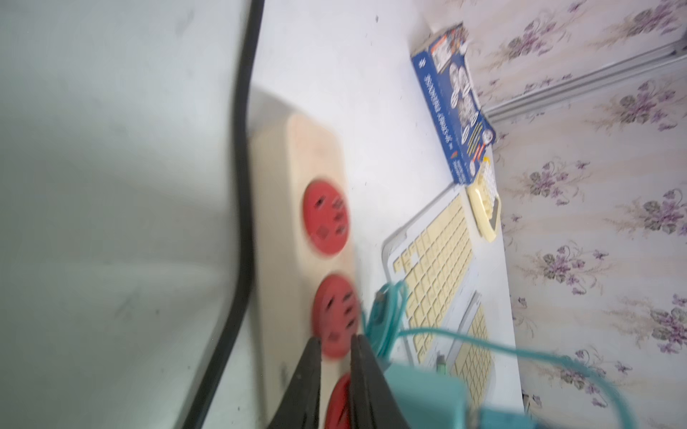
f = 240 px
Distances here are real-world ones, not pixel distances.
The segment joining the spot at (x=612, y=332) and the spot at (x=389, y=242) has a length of 71.0 cm.
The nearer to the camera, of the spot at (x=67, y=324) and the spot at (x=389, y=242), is the spot at (x=67, y=324).
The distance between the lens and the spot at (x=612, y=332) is 55.4 cm.
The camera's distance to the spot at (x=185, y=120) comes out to 11.0 cm.
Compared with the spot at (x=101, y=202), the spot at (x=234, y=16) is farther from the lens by 4.8 cm.
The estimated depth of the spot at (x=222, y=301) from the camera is 11.0 cm.
